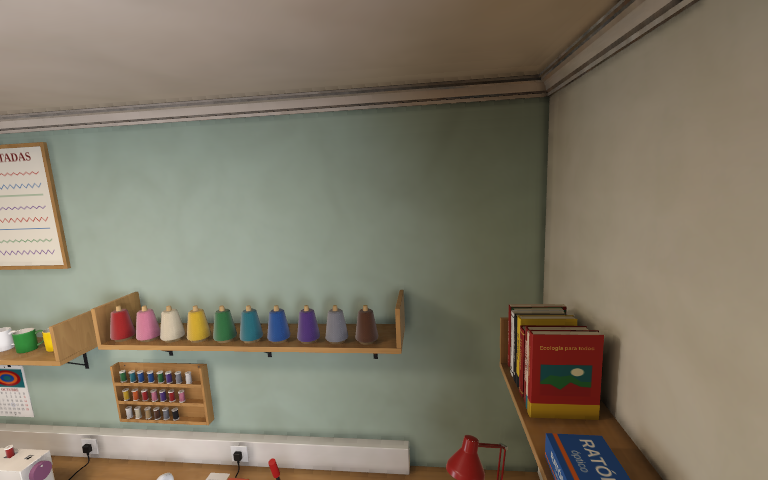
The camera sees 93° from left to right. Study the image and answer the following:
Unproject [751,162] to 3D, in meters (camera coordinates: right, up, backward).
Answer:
(0.545, 0.115, -0.538)

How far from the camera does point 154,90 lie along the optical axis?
132.7cm

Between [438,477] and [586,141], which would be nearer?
[586,141]

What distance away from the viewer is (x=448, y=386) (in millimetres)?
1654

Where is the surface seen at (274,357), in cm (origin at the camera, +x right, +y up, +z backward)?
(-52.3, -56.1, -173.1)

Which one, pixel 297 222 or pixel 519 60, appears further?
pixel 297 222

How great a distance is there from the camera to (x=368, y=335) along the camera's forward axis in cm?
142.2

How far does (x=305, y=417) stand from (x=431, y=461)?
64.0 centimetres

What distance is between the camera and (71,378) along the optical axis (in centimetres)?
188.8

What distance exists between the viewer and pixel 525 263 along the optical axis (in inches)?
59.79

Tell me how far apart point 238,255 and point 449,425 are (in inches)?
49.35

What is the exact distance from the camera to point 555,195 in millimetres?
1360

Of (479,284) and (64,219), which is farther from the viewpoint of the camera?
(64,219)

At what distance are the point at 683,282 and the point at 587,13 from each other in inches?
24.70

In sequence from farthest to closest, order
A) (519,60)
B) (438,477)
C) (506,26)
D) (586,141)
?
(438,477), (519,60), (586,141), (506,26)

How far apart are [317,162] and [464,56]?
726 millimetres

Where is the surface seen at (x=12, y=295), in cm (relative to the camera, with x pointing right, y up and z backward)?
(-188.6, -28.2, -184.1)

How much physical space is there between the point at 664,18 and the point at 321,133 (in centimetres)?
114.9

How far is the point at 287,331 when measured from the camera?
4.903 feet

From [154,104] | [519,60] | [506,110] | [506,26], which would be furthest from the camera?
[154,104]

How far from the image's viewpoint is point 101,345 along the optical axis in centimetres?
154.5

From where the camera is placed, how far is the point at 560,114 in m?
1.291

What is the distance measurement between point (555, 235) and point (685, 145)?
0.720 m
